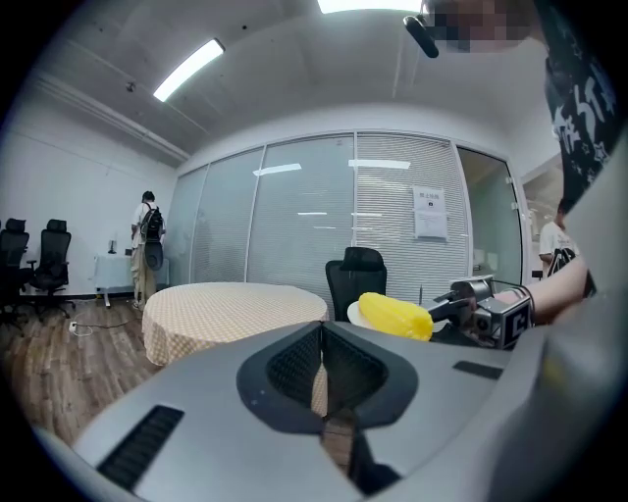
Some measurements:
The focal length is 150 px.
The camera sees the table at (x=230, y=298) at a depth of 73.4 cm.
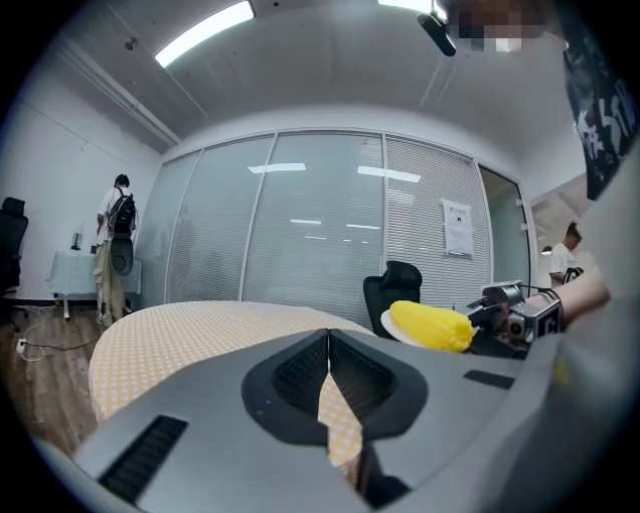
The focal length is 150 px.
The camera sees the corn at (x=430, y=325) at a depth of 14.1 cm.
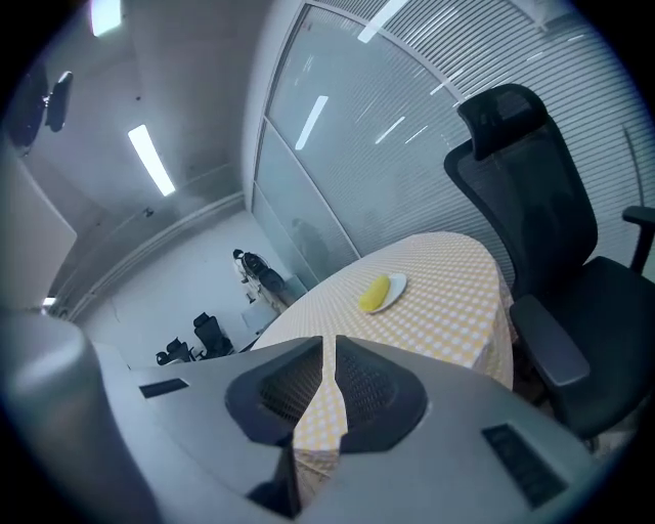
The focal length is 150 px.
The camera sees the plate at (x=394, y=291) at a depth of 40.1 cm.
